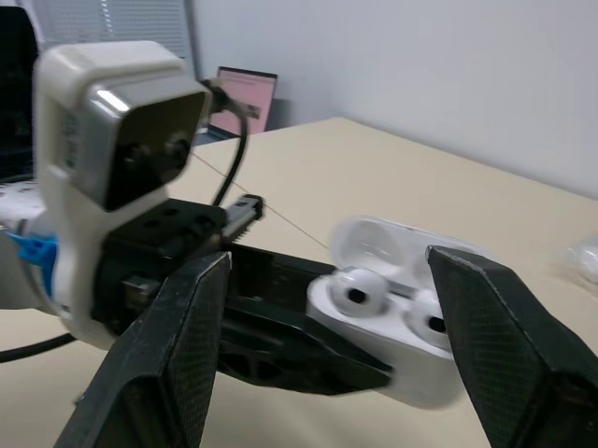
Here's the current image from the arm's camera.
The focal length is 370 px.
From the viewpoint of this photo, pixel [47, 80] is 3.7 inches away.
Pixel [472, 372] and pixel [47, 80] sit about 4.9 inches from each other.
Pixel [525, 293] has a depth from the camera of 2.7 inches.
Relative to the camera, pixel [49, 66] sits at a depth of 3.7 inches.
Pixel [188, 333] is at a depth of 2.6 inches.
